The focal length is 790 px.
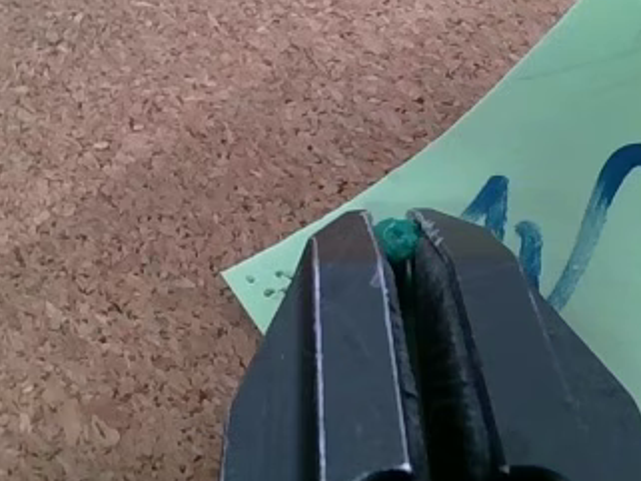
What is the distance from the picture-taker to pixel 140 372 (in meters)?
0.104

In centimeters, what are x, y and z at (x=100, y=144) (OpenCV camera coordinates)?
(-3.5, -1.5, 12.2)

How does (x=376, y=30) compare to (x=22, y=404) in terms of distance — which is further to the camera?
(x=376, y=30)

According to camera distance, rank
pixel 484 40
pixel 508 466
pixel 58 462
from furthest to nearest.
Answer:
pixel 484 40, pixel 58 462, pixel 508 466

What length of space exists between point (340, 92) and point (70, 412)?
63mm

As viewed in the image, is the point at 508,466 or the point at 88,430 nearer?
the point at 508,466

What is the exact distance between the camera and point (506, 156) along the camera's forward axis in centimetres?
11.7

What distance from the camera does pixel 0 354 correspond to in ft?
0.347

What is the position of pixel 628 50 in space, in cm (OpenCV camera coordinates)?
(4.7, -2.9, 12.0)

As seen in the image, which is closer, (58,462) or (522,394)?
(522,394)

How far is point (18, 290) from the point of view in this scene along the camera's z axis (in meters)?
0.110

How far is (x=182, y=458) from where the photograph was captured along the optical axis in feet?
0.322

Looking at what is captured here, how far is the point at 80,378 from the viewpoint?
104 mm

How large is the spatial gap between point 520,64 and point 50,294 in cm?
8.0

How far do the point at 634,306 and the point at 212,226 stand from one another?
0.059 metres

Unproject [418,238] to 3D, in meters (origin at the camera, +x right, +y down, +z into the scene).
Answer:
(0.012, 0.000, 0.095)

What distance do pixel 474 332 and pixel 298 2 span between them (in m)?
0.084

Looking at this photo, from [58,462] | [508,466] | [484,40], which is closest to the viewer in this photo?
[508,466]

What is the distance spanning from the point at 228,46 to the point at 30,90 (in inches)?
1.34

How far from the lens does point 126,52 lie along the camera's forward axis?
0.132m

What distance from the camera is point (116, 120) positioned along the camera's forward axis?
0.410 ft

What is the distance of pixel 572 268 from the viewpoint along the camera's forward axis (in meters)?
0.107

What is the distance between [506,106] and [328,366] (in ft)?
0.223
